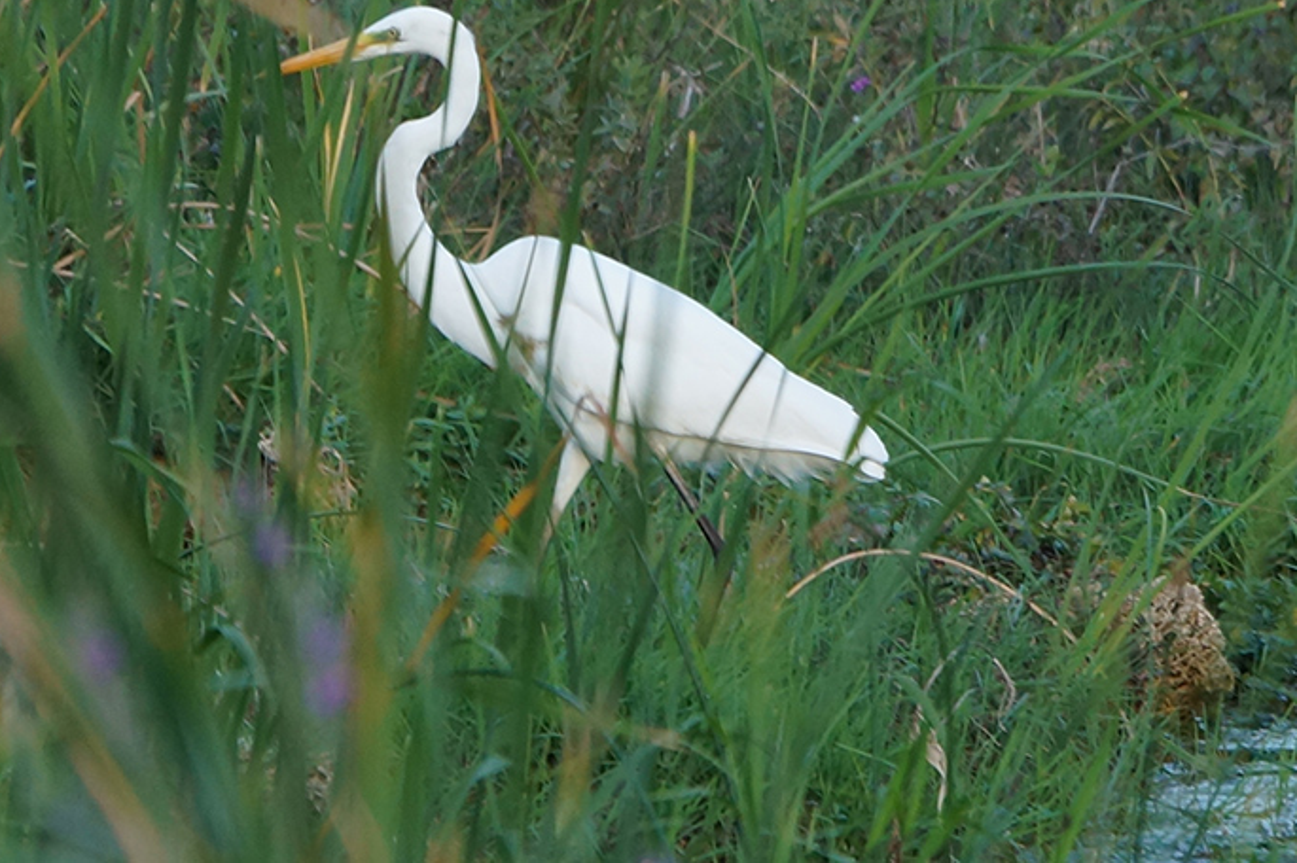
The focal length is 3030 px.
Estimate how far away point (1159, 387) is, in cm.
328.2
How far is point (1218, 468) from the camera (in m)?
3.077
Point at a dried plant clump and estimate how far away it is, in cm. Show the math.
Position in the image: (1180, 650)
Endpoints: (1169, 574), (1191, 714)
Size in the image = sqrt((1191 - 1169)^2 + (714 - 574)^2) = 142 px
Real size: about 13.0 cm
Distance = focal length * real size / size in the image = 3030 * 13.0 / 142 = 277.4 cm
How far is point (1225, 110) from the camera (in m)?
3.624
